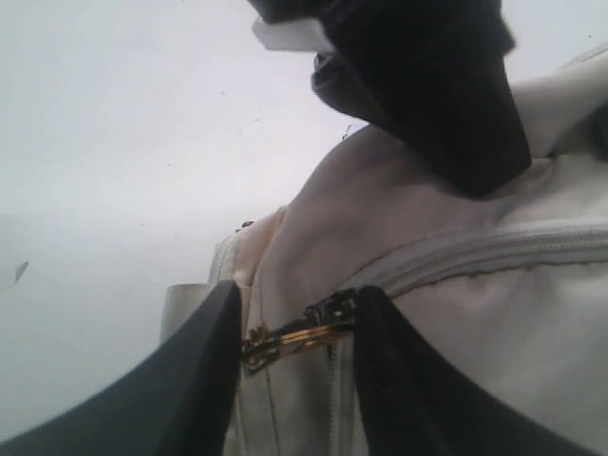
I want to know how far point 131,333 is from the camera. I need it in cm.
31.3 cm or so.
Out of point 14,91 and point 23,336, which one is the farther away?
Point 14,91 lies farther out.
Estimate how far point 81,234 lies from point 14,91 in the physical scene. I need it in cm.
Just about 14.5 cm.
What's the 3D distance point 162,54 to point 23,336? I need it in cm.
That's roughly 23.7 cm.
